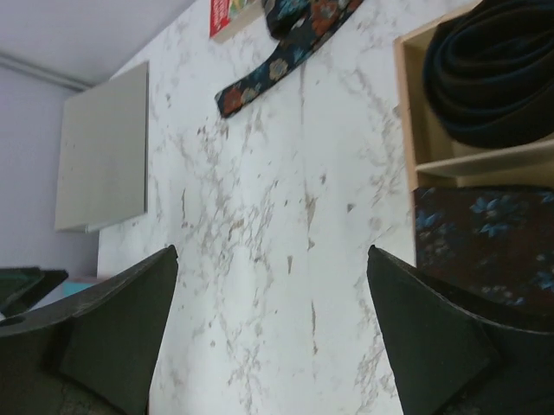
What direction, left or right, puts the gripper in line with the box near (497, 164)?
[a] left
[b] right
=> [b] right
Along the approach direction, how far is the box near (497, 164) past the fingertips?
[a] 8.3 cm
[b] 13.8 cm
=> [a] 8.3 cm
